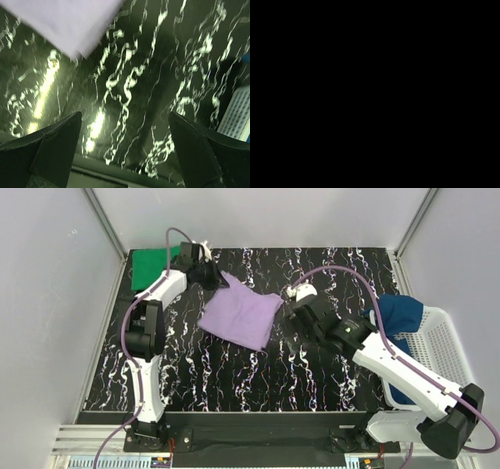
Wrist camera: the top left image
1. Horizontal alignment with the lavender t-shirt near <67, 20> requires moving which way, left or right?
left
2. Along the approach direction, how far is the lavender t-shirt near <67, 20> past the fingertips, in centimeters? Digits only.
21.8
